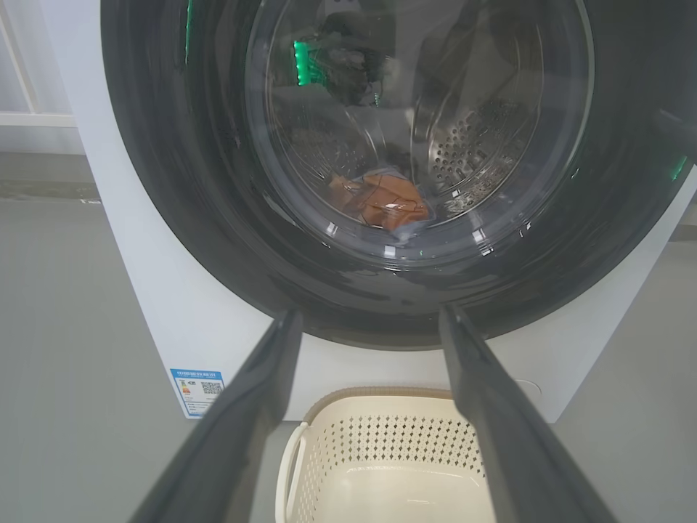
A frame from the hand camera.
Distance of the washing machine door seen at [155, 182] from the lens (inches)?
about 12.5 inches
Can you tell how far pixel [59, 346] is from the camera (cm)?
about 69.0 centimeters
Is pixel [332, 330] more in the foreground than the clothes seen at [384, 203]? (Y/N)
Y
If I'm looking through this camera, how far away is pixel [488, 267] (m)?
about 0.365 meters
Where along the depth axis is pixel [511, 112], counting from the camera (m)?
about 0.341 meters
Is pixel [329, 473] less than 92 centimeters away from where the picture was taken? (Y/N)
Y
